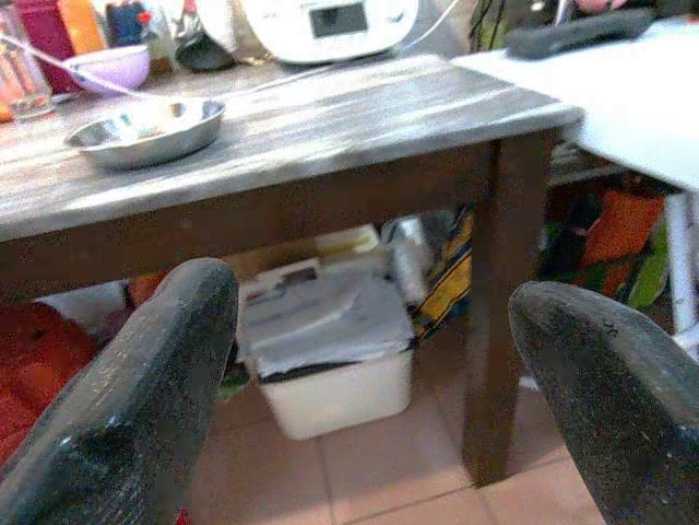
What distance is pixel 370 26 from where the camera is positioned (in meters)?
0.71

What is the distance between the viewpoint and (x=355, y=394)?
0.94m

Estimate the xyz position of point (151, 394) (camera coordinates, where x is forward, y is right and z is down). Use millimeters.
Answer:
(61, -28, 18)

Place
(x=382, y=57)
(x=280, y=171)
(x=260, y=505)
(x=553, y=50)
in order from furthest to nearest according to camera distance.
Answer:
(x=260, y=505), (x=382, y=57), (x=553, y=50), (x=280, y=171)

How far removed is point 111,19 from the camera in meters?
0.83

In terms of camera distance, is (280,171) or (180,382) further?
(280,171)

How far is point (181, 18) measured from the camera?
858mm

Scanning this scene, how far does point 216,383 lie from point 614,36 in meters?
0.78

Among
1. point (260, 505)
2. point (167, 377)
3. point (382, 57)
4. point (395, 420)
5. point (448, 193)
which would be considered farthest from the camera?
point (395, 420)

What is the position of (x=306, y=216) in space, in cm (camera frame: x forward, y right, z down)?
(42.7, -4.5, -4.3)

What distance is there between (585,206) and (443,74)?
1.772 feet

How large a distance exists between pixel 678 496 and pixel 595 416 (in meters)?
0.02

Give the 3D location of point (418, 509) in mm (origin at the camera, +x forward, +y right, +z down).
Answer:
(836, 126, 472)

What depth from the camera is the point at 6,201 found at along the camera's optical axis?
0.41 metres

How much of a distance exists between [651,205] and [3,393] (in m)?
1.15

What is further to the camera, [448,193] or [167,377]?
[448,193]

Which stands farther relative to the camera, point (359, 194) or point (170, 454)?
point (359, 194)

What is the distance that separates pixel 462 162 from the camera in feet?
1.41

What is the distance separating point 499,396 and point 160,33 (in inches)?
35.88

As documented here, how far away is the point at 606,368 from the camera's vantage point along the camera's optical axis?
0.07 metres

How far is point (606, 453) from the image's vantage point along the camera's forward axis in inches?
2.88

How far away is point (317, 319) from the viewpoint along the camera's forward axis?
895 mm

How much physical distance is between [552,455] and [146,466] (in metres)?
0.99
